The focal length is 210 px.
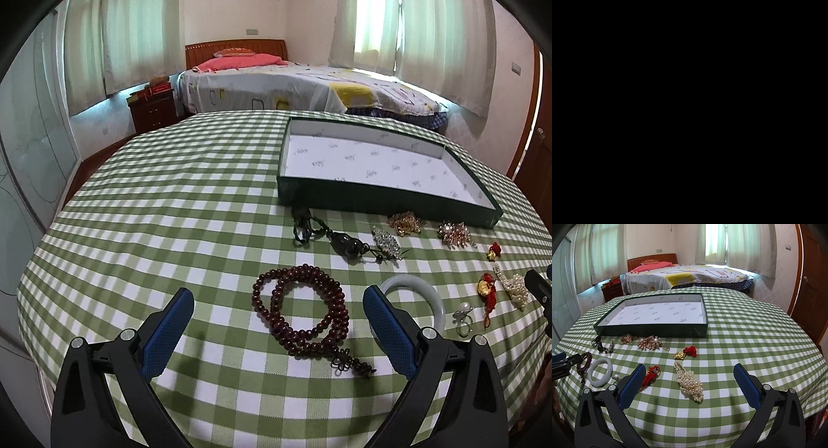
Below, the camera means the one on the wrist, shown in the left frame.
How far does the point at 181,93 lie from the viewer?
1.641 m

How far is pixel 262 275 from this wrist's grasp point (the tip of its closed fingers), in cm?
3.1

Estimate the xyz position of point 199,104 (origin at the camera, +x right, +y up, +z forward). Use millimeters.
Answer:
(-632, 1009, 1387)

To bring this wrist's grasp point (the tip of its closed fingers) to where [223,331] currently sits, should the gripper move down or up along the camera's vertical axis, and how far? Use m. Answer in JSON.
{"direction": "down", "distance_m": 0.034}

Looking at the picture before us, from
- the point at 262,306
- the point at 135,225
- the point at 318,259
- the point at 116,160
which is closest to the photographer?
the point at 262,306

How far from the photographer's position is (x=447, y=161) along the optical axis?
30.8 centimetres

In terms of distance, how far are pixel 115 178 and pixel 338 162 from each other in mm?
369

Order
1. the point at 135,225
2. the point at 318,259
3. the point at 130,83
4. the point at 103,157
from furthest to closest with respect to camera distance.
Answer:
1. the point at 103,157
2. the point at 130,83
3. the point at 135,225
4. the point at 318,259

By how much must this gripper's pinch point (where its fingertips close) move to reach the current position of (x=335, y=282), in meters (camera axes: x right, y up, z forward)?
(0.041, -0.003, 0.016)

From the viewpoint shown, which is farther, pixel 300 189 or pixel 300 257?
pixel 300 189

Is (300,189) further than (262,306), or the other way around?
(300,189)

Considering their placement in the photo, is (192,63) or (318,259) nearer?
(318,259)

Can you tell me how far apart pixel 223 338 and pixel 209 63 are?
232.7 centimetres

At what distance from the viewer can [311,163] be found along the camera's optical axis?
0.279 m

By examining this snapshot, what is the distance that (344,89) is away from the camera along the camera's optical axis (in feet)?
1.809

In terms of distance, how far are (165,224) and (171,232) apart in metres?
0.015

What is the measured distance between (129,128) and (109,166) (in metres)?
2.144

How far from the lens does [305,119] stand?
33.5 cm

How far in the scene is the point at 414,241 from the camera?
0.184 meters

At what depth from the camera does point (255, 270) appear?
0.543 ft

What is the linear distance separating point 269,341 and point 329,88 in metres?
0.671

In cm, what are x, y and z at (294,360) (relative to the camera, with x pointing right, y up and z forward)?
(1.0, -8.3, 11.6)

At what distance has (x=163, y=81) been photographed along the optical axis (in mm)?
1444

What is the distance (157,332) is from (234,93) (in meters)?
1.164

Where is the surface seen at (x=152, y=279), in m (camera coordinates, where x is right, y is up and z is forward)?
(-0.109, -0.042, 0.155)

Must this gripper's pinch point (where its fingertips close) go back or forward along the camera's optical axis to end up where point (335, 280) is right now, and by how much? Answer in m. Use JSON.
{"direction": "forward", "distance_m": 0.028}

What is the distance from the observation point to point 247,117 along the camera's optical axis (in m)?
0.436
